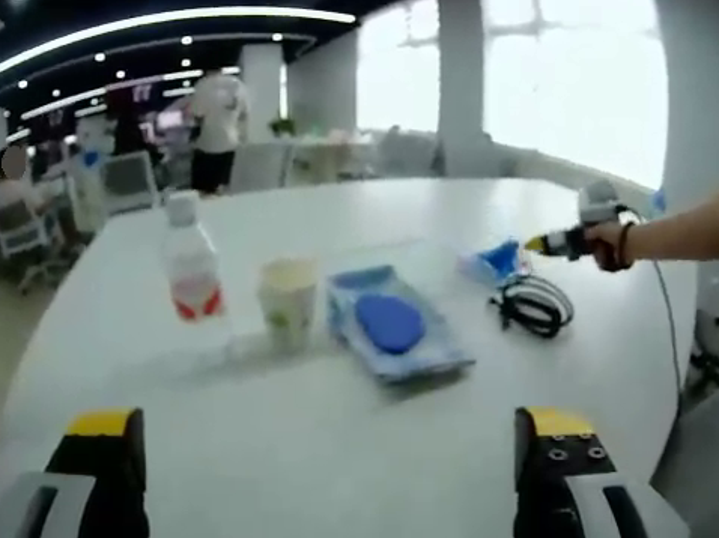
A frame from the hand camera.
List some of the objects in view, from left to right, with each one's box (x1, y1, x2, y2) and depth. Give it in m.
- office chair: [101, 150, 159, 216], 1.814 m
- clear plastic bottle: [162, 191, 230, 349], 0.257 m
- office chair: [230, 143, 292, 194], 1.568 m
- paper cup: [257, 258, 317, 352], 0.296 m
- green potted plant: [269, 117, 296, 138], 3.321 m
- blue oval object: [355, 295, 426, 355], 0.360 m
- office chair: [378, 126, 444, 177], 2.567 m
- blue plastic object: [462, 239, 520, 287], 0.479 m
- black coiled cable: [489, 275, 575, 338], 0.396 m

